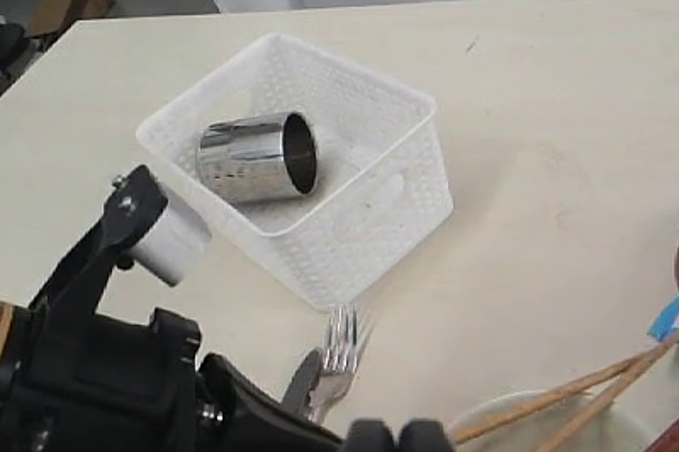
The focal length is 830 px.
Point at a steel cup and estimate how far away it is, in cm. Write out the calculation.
Pixel: (257, 162)
Endpoints: (249, 119), (263, 203)
Apparent size = sqrt((263 - 249)^2 + (203 - 119)^2) = 85 px
Actual size ≈ 6.4 cm
Depth = focal length * actual size / apparent size = 830 * 6.4 / 85 = 62.5 cm
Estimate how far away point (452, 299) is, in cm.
54.2
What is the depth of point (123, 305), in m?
0.650
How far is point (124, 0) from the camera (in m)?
3.019
